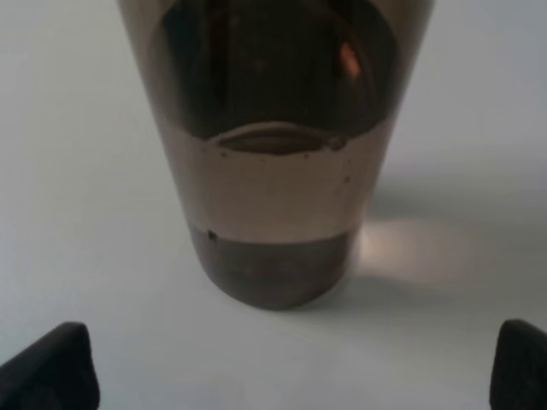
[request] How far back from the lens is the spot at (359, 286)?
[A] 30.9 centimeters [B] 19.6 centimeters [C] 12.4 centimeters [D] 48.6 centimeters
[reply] [B] 19.6 centimeters
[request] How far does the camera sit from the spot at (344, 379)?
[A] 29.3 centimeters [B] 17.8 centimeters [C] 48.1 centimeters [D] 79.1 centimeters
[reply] [B] 17.8 centimeters
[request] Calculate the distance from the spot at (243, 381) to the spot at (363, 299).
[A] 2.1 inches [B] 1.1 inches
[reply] [A] 2.1 inches
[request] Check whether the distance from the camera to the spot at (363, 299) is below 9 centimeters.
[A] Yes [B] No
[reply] [B] No
